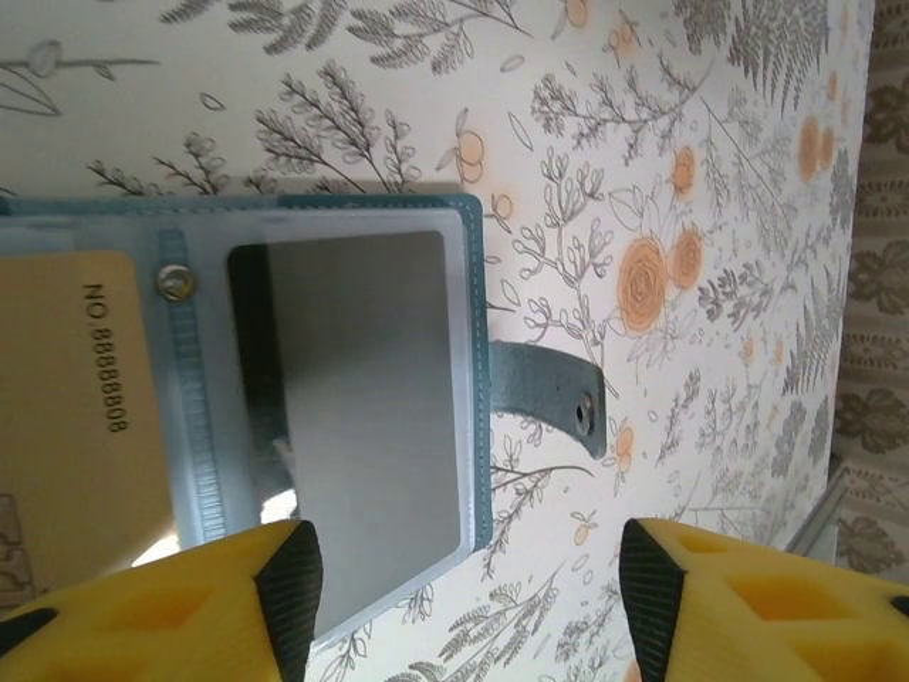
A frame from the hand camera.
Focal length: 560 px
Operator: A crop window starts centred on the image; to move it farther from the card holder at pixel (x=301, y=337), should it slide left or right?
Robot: right
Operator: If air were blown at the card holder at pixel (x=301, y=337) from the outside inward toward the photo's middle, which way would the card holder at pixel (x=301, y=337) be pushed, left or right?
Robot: right
